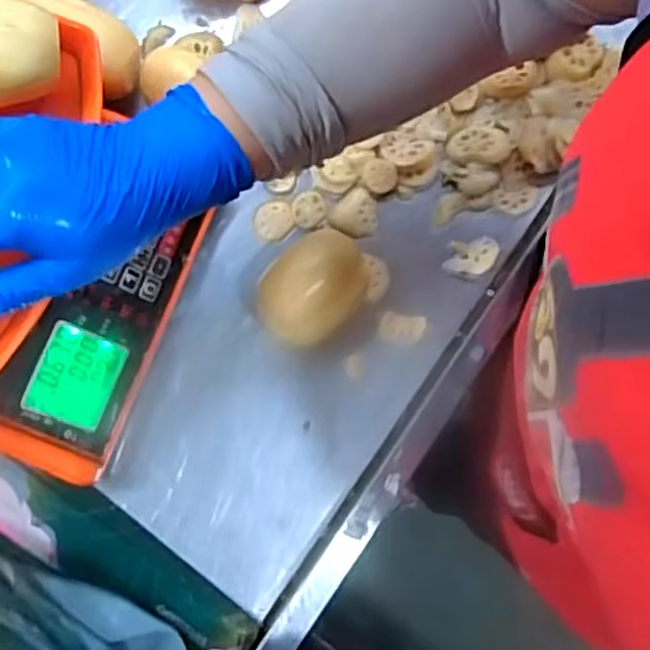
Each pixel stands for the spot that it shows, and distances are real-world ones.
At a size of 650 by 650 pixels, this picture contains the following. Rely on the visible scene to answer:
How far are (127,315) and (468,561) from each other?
116.1 centimetres

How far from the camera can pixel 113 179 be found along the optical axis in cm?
33.3

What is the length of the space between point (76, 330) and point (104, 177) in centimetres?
16.1

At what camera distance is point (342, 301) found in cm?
48.4

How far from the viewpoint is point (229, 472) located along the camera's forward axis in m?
0.53

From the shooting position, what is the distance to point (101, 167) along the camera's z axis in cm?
33.2

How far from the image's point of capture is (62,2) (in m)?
0.50

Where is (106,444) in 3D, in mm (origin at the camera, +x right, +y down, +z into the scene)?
(-149, 77, 487)

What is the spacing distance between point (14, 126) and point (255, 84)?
121 mm

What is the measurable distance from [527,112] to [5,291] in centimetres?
40.6

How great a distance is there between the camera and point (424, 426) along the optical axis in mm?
516

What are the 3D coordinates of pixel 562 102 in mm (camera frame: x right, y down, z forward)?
(176, -172, 561)

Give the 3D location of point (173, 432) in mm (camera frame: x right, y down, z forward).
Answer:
(-115, 75, 538)

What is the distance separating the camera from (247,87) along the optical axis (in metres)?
0.34

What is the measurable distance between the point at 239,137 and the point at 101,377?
0.706 ft

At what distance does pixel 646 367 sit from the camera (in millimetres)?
247

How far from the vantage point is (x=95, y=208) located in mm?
330
